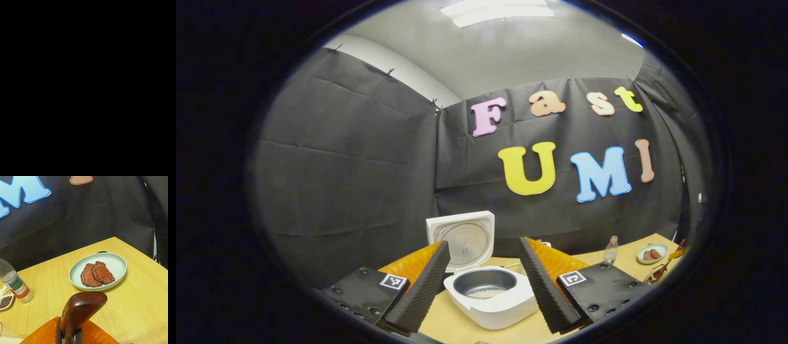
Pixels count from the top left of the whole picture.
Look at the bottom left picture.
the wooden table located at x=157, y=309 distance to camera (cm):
23.3
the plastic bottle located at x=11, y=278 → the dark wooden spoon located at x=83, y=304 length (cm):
35.4
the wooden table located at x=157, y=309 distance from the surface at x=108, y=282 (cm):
17.2
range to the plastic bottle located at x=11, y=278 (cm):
34.2
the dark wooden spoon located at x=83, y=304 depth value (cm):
7.8
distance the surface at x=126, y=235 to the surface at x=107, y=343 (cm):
76.3
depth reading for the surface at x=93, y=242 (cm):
76.4
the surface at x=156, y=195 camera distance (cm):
46.3
